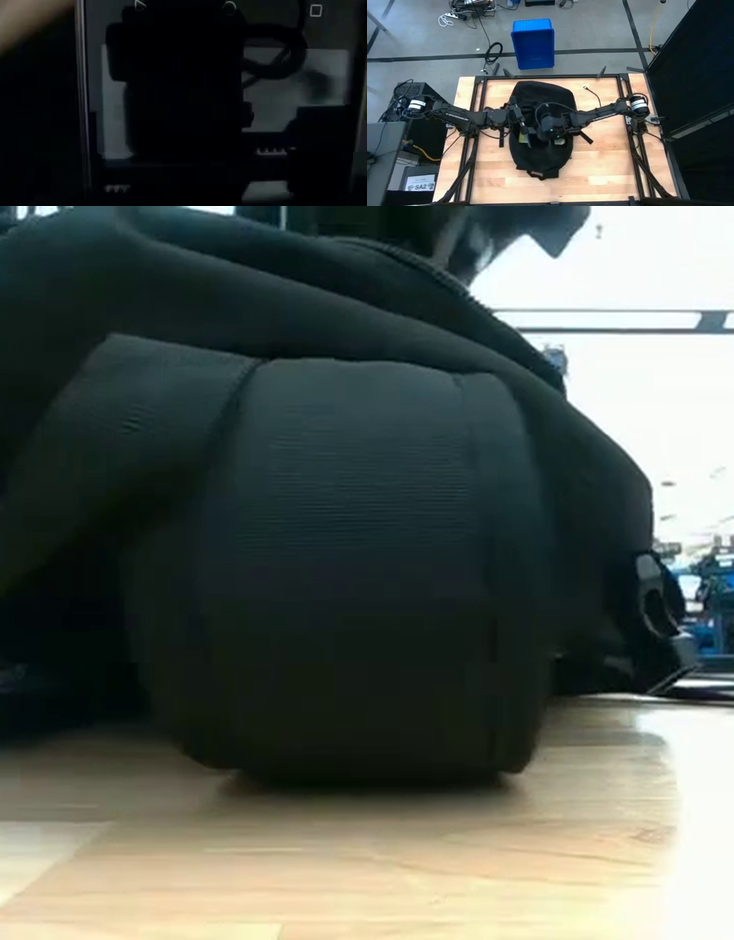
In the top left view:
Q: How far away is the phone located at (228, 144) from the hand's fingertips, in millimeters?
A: 27 mm
